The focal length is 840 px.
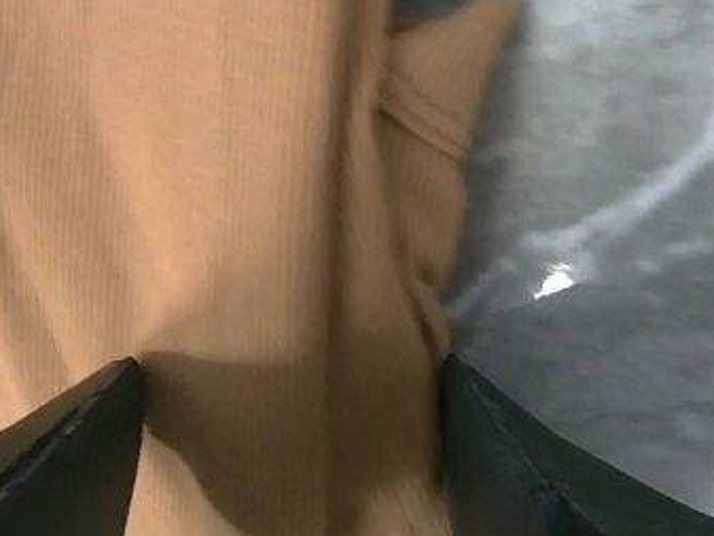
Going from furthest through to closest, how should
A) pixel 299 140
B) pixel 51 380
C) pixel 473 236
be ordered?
pixel 51 380
pixel 473 236
pixel 299 140

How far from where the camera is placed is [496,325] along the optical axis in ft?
0.470

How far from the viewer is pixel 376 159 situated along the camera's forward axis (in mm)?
122

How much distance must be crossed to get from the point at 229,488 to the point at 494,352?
0.051 m

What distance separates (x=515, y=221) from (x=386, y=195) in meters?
0.024

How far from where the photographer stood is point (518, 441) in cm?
10.4

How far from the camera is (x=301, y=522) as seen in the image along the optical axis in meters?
0.137

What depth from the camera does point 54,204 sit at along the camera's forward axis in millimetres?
148

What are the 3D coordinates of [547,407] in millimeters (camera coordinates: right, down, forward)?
(32, 24, 144)

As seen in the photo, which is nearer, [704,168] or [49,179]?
[704,168]

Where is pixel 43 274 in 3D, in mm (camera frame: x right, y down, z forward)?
(-59, 1, 153)

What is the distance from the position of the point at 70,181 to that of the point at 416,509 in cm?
8.4

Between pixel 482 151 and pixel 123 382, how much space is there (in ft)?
0.226

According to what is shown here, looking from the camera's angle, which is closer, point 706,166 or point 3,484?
point 3,484

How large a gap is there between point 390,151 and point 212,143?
2.7cm

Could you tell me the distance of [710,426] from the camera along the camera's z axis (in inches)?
5.14

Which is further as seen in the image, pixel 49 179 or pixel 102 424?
pixel 49 179

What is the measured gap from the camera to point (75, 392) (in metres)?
0.123

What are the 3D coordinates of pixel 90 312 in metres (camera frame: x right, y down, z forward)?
(-0.049, 0.008, 0.150)

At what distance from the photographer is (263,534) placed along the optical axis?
0.140 metres

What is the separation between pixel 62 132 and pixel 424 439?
0.083 m

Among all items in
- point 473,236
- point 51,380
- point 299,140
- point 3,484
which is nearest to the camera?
point 3,484

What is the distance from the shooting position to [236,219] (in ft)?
0.413
